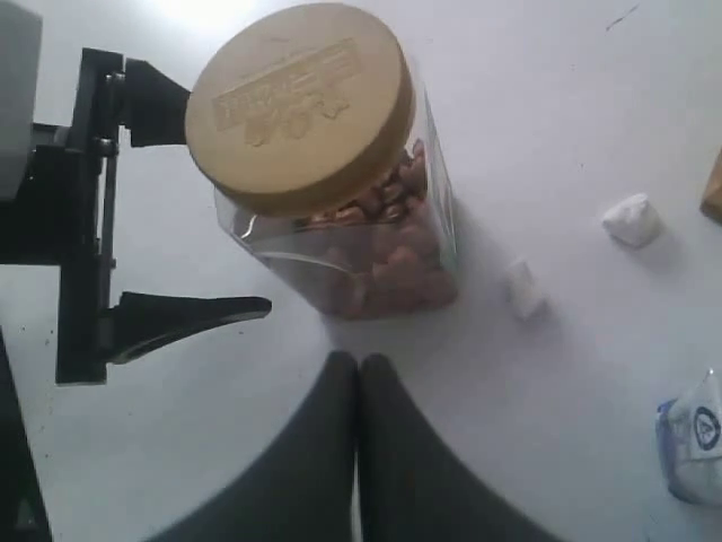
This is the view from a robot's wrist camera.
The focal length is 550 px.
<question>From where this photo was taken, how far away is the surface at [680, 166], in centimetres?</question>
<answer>32.0cm</answer>
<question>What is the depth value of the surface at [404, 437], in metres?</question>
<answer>0.084m</answer>
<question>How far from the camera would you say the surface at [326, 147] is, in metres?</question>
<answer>0.190m</answer>
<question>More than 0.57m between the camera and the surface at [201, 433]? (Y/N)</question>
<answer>N</answer>
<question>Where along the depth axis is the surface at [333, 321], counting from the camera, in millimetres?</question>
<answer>344mm</answer>
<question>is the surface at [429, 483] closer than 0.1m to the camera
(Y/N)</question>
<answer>Y</answer>
